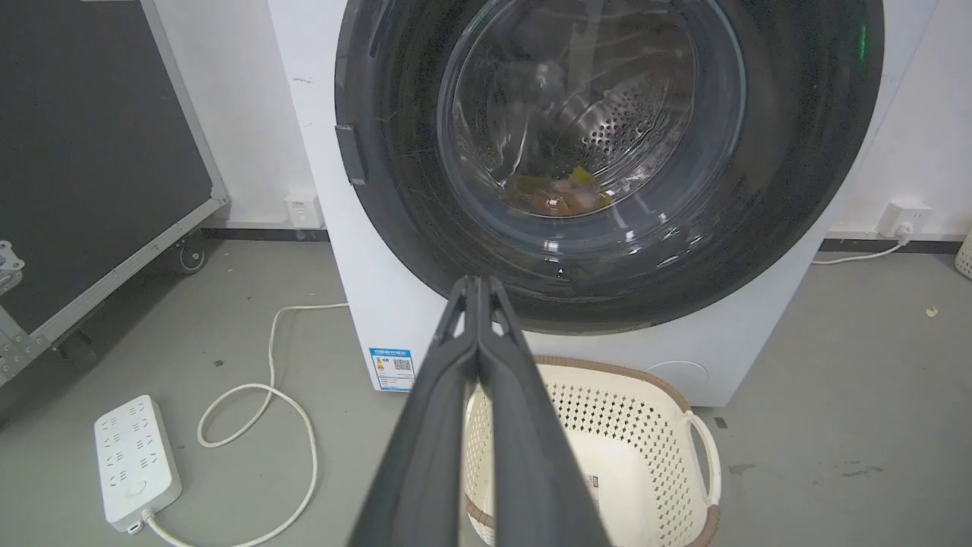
**Which vertical edge of the frame is the closest one to the power strip, right or left?
(1) left (2) right**
1

**Which way, right or left, is the wrong direction to pan the camera to centre the power strip?
(1) right (2) left**
1

